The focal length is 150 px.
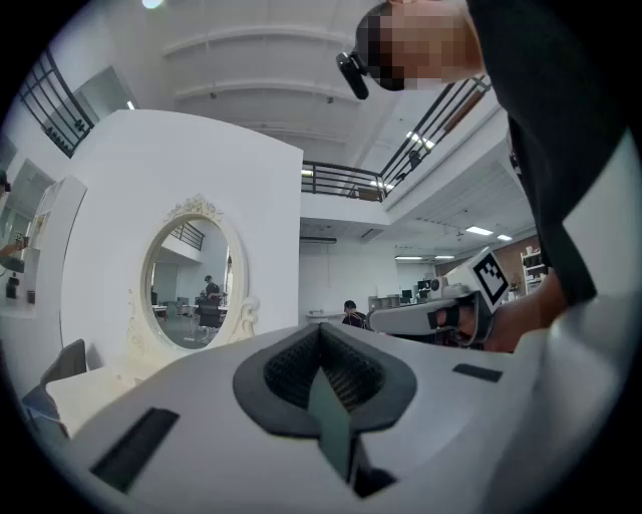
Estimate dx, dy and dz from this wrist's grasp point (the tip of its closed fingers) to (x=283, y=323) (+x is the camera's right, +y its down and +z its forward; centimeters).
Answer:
(-15.6, 23.2, 46.2)

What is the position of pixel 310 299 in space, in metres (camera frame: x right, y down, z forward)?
(-0.233, 1.149, 3.653)

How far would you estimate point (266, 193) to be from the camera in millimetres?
694

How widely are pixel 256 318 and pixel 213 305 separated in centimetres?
19.6

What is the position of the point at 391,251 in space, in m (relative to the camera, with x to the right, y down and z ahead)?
(2.228, -0.065, 4.419)

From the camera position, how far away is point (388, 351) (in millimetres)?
64

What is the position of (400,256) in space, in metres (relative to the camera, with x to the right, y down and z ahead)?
(2.634, 0.096, 4.571)

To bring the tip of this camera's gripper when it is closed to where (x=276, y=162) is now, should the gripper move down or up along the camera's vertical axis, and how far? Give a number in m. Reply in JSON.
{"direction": "up", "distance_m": 0.572}

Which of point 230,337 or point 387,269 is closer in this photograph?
point 230,337

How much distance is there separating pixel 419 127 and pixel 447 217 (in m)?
1.96

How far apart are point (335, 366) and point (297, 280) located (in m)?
0.56

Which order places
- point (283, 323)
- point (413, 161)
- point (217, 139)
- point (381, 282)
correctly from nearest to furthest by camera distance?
point (283, 323) → point (217, 139) → point (413, 161) → point (381, 282)

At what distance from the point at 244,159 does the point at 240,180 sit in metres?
0.16

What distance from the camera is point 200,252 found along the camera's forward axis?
1.868 feet

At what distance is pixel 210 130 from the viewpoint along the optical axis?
0.72 meters

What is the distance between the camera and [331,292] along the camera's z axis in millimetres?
3783

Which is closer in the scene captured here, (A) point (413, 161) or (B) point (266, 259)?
(B) point (266, 259)

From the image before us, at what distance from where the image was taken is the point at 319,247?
12.974ft

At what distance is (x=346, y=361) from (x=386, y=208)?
10.513 feet

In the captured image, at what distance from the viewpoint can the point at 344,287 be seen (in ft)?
12.72

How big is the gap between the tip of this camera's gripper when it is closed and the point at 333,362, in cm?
3.0

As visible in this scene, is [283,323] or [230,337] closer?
[230,337]

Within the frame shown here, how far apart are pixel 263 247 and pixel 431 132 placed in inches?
127.34

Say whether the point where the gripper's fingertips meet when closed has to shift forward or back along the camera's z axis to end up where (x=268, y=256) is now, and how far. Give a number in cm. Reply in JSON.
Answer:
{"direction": "forward", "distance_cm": 51.3}

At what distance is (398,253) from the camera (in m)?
4.57

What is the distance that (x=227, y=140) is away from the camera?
729 millimetres

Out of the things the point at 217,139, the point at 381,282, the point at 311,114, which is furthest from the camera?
the point at 381,282
